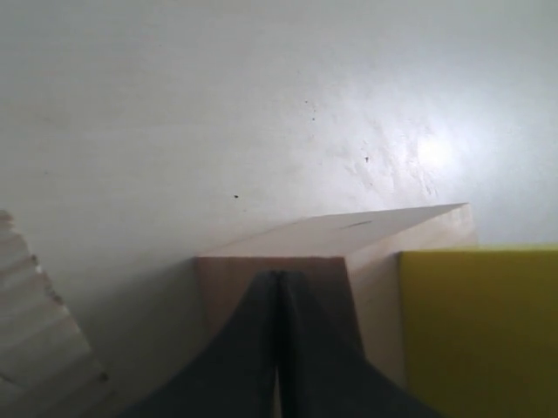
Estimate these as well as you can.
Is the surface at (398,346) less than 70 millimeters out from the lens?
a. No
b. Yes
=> a.
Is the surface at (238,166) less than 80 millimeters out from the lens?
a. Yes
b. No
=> b.
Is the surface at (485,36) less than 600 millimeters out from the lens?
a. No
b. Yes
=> b.
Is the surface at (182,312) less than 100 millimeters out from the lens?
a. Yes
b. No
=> b.
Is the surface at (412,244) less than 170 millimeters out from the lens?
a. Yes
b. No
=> a.
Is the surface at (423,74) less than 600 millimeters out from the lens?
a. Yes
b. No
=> a.
